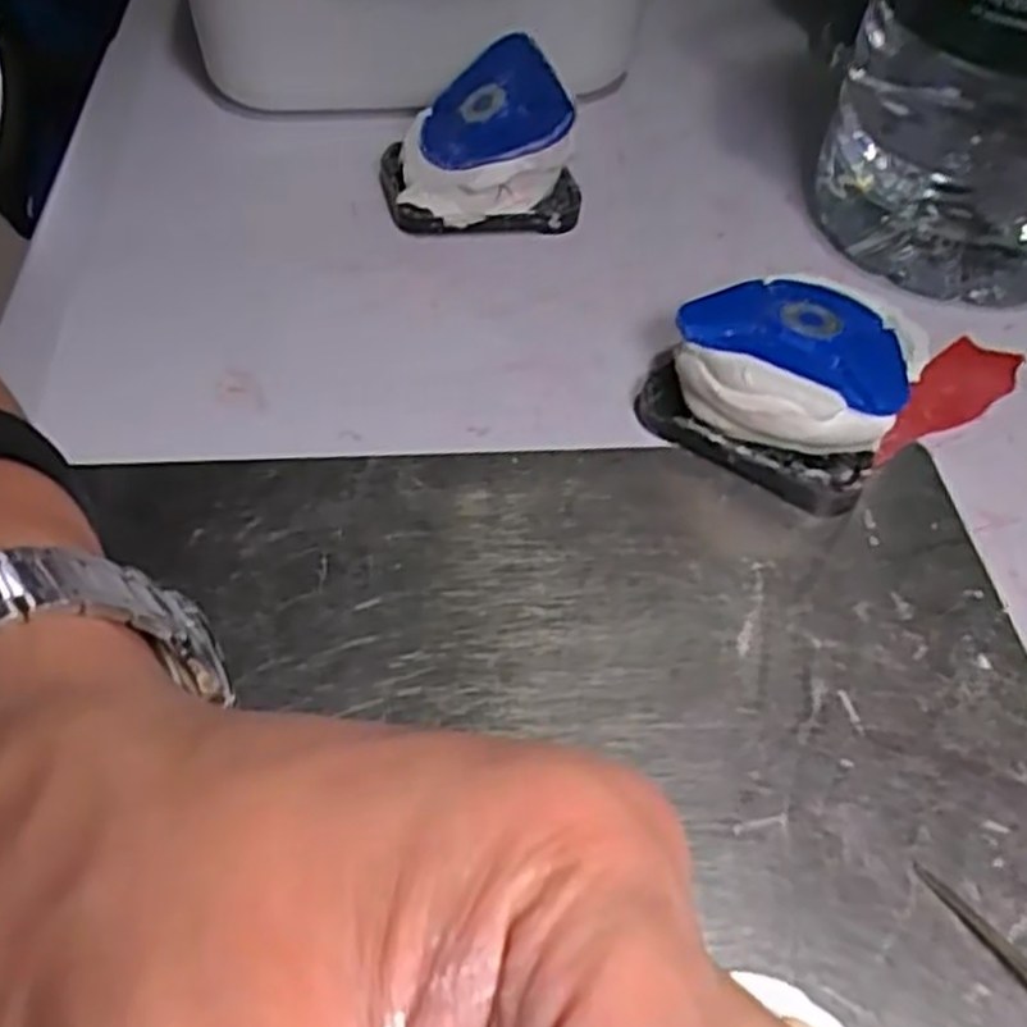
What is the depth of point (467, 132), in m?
0.331
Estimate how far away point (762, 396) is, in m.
0.265
